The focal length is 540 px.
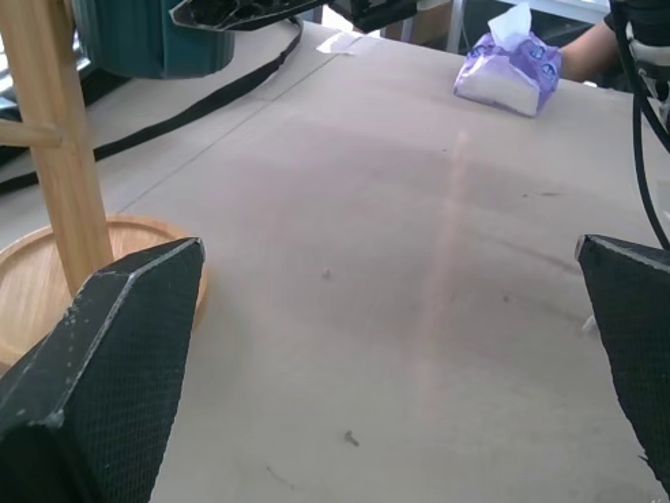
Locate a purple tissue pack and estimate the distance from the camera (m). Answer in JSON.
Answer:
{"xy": [507, 70], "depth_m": 0.525}

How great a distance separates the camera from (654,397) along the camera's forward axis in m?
0.076

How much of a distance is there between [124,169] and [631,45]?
35.5cm

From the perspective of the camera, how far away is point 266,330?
0.966 feet

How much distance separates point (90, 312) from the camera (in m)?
0.068

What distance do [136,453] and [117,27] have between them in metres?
0.178

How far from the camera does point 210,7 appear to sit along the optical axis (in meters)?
0.191

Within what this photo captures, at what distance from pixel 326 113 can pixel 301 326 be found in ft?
0.956

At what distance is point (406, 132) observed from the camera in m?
0.511

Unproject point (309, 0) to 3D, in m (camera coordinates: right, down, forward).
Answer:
(-0.010, -0.097, 0.202)

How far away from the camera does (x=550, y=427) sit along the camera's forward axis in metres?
0.262

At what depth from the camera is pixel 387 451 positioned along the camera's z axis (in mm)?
244

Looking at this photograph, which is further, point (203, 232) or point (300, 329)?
point (203, 232)

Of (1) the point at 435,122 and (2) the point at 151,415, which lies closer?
(2) the point at 151,415

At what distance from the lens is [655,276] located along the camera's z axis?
7.4cm

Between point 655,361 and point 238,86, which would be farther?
point 238,86

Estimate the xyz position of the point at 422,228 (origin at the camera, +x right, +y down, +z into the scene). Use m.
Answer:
(0.063, -0.017, 0.384)

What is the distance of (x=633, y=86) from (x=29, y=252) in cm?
35.3
